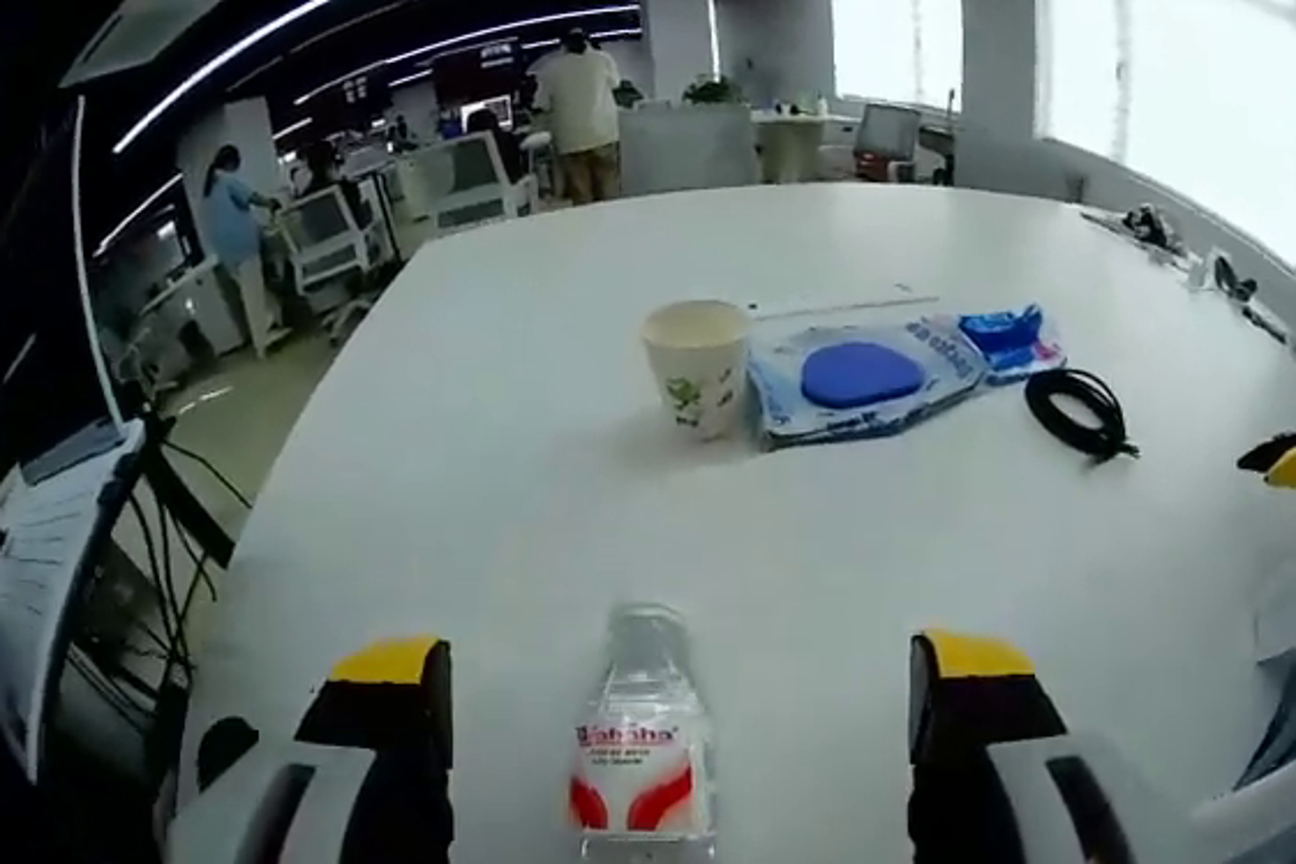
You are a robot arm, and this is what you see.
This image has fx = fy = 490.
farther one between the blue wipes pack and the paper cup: the blue wipes pack
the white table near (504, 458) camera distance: 14 in
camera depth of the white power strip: 19 in
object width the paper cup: 2 in
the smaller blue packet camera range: 15 in
